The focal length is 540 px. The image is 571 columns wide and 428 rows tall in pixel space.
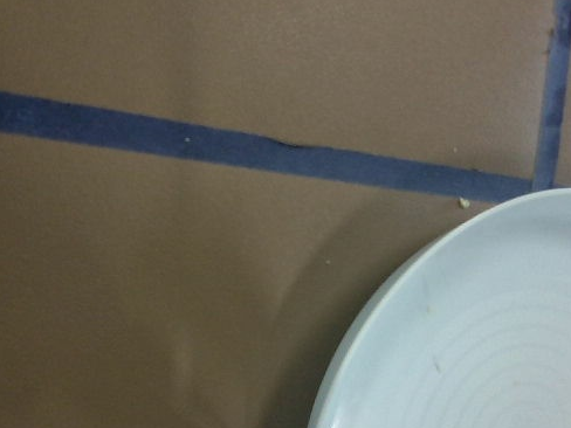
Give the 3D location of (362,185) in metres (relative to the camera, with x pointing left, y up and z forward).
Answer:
(-0.023, 0.009, 0.166)

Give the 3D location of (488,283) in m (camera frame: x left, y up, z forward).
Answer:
(-0.067, -0.023, 0.181)

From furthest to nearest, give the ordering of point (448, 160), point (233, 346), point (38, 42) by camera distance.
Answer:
1. point (448, 160)
2. point (233, 346)
3. point (38, 42)

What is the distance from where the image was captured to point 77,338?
0.138m

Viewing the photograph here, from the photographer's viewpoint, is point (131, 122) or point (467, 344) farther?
point (467, 344)

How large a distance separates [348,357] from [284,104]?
7.3cm

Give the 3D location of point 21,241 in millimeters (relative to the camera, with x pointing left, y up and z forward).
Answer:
(65, -7, 132)

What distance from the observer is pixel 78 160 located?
0.137m

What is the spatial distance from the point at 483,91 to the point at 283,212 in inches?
3.14

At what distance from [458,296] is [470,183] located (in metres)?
0.038

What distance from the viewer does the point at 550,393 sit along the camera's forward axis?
196mm

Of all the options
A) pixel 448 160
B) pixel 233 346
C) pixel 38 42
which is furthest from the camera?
pixel 448 160

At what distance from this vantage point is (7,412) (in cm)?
13.3

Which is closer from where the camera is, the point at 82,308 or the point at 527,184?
the point at 82,308

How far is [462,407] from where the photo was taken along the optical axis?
182 millimetres

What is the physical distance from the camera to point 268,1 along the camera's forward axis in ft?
0.501

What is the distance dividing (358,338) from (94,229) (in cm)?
7.6

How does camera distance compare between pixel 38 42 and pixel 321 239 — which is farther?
pixel 321 239

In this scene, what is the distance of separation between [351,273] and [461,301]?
4.0cm

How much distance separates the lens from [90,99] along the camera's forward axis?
0.137m

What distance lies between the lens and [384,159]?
169 mm

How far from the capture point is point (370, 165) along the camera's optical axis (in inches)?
6.57

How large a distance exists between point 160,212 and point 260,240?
2.9cm
